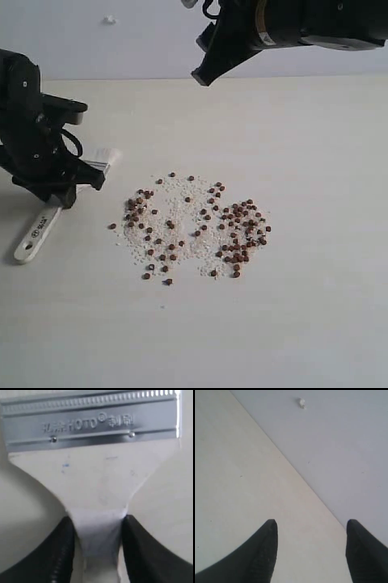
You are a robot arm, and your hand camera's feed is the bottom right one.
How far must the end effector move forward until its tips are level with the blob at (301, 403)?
0.302m
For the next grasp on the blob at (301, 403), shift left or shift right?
left
